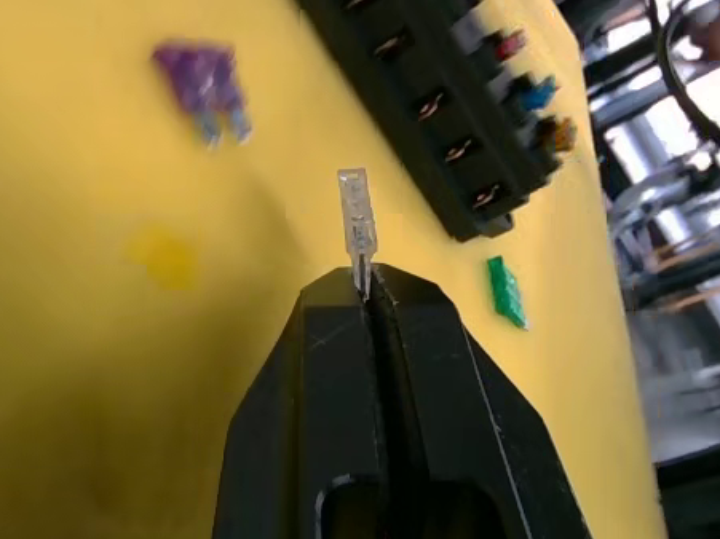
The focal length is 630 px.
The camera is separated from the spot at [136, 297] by 8 cm.
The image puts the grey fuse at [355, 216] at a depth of 10 cm.
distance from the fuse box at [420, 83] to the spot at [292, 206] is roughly 6 cm
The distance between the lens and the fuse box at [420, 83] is 16 cm.
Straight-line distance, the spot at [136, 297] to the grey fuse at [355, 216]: 4 cm.
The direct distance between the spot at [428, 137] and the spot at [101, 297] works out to 11 cm.
